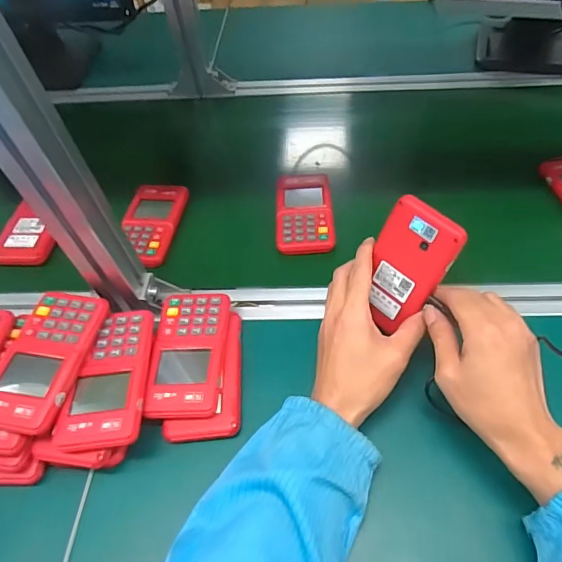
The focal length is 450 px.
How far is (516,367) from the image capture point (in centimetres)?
33.1

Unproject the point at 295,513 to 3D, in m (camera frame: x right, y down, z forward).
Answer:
(0.011, 0.165, 0.324)

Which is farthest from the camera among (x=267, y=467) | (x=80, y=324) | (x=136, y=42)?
(x=136, y=42)

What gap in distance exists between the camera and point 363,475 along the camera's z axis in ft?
1.175

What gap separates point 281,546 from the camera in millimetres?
318

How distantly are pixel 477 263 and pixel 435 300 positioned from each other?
43.9 centimetres

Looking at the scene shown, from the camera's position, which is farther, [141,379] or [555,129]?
[555,129]

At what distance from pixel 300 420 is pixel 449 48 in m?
0.721

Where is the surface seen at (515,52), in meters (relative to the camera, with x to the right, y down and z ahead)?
(0.430, -0.418, 0.793)

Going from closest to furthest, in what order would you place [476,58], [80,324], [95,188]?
[95,188] → [80,324] → [476,58]

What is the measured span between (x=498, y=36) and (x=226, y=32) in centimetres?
50.2

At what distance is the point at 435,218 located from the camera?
0.378m

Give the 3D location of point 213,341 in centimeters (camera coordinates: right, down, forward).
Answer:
(-6.4, 5.9, 45.1)

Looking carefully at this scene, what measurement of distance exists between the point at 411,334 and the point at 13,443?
1.141 ft

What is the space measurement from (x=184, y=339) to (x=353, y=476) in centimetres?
20.6

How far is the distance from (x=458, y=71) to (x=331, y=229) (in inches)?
17.20

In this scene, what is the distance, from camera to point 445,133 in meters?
0.800

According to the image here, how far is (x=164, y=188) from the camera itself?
2.037 ft

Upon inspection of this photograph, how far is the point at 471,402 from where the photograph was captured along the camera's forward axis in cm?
34.1

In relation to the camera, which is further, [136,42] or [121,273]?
[136,42]

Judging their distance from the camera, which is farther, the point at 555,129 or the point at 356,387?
the point at 555,129

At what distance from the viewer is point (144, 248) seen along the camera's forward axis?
0.560 m

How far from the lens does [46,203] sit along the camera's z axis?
0.375m
